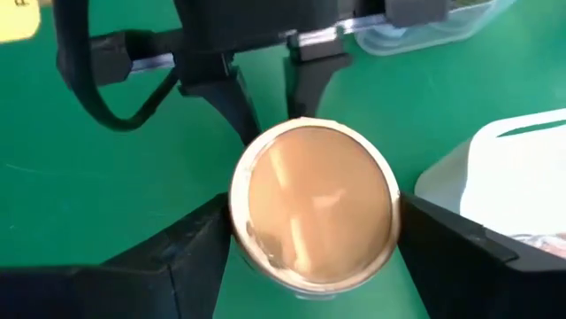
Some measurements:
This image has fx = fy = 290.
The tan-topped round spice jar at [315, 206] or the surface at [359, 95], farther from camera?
surface at [359, 95]
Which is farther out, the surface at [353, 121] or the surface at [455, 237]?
surface at [353, 121]
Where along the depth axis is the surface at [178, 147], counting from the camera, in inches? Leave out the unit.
9.0
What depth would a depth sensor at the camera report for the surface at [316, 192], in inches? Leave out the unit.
3.8
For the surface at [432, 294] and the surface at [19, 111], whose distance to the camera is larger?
surface at [19, 111]
